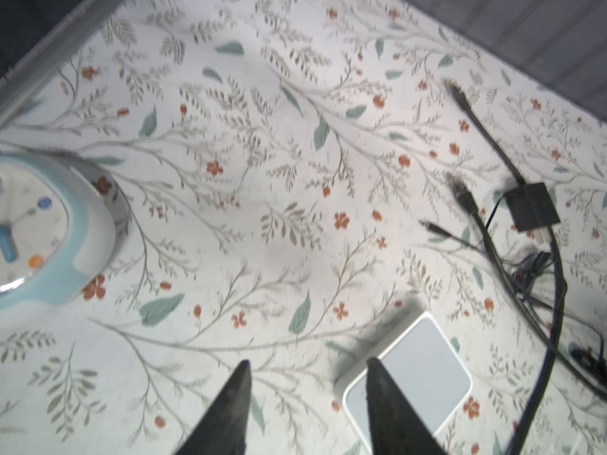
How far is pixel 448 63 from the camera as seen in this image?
345mm

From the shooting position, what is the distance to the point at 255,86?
27.1 centimetres

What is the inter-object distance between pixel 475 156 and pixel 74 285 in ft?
1.338

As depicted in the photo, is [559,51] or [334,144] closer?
[334,144]

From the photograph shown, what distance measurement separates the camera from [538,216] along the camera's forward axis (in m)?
0.272

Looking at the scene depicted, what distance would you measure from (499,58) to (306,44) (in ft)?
1.106

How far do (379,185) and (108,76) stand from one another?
0.913 ft

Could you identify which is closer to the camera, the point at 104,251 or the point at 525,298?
the point at 104,251

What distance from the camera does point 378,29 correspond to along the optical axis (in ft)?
1.093

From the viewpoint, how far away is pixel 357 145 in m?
0.279

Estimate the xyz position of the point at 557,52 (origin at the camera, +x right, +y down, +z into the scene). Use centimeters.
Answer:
(37.9, -24.4, 37.3)

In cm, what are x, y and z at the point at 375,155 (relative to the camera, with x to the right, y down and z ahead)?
(8.0, -7.4, 28.0)

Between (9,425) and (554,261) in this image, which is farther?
(554,261)

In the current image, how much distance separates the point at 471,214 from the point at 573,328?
165 millimetres

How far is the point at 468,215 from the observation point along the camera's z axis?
0.935 ft

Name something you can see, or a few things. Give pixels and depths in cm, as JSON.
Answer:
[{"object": "pale blue clock", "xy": [11, 232], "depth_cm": 16.8}]

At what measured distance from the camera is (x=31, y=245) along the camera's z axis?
0.547 feet

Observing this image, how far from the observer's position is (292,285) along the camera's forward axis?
225 millimetres
